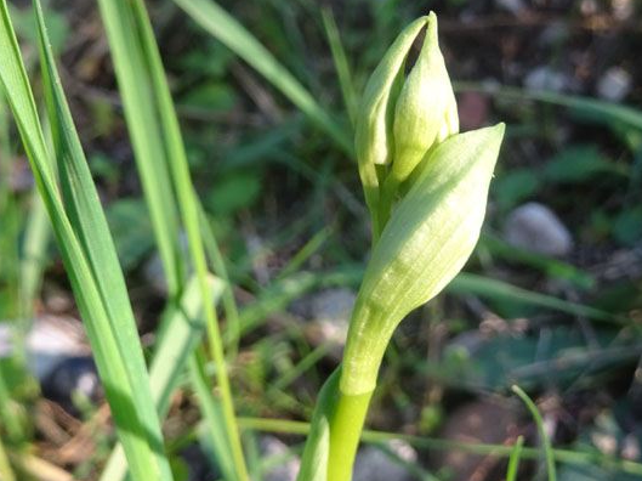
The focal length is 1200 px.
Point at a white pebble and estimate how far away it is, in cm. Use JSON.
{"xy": [538, 231], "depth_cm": 31.0}
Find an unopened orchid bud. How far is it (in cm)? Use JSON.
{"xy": [420, 248], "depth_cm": 14.5}
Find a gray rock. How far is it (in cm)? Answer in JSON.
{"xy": [381, 477], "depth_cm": 25.3}
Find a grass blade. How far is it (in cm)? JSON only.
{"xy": [117, 462], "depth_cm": 18.9}
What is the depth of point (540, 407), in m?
0.27
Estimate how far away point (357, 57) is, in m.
0.35
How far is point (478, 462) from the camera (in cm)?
25.9
